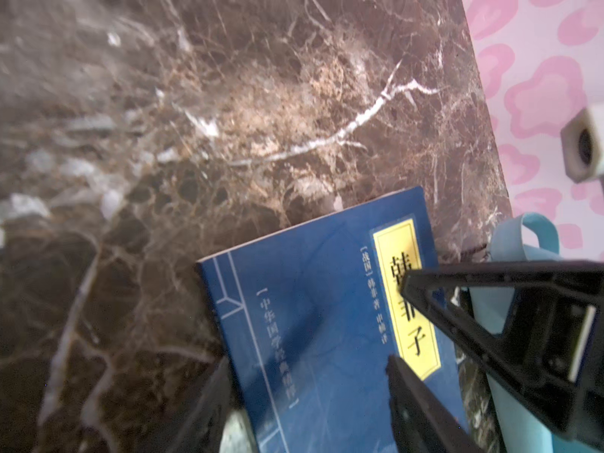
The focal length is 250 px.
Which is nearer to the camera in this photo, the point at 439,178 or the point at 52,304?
the point at 52,304

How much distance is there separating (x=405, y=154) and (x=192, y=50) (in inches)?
5.97

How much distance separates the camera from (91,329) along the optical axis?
0.260 ft

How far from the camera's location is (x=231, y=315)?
0.095m

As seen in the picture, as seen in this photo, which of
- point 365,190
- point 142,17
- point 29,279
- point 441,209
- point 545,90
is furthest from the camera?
point 545,90

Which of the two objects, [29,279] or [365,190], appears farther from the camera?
[365,190]

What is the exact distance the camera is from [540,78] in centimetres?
31.4

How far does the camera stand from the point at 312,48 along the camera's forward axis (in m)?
0.144

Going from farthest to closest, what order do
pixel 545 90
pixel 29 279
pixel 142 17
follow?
pixel 545 90 → pixel 142 17 → pixel 29 279

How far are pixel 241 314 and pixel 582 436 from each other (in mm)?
138

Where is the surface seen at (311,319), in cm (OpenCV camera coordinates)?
(0.4, 3.7, 10.9)

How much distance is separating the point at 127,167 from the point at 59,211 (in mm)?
22

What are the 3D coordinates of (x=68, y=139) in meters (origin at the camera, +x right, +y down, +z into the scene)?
(-0.073, -0.025, 0.080)

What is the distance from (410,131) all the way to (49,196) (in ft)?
0.694

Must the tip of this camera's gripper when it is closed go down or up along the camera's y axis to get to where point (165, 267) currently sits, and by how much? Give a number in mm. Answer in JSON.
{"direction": "up", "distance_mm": 37}

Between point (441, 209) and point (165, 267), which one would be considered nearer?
point (165, 267)

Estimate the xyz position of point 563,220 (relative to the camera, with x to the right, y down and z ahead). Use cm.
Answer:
(36.9, -0.8, 34.8)

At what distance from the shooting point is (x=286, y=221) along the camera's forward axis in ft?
0.405

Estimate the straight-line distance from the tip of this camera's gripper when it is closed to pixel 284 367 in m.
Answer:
0.011

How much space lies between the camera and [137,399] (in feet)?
0.276

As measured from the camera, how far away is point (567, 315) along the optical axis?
0.105 m

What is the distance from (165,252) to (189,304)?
0.78 inches

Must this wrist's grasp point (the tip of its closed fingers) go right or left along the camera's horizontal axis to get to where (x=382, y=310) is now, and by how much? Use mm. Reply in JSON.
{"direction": "right", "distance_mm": 41}

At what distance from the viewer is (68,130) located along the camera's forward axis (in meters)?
0.080

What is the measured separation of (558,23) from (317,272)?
416mm

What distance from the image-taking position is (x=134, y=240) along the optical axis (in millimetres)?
88

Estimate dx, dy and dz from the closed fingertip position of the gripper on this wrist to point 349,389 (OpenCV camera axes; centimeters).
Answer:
(2.1, 2.0, 2.3)
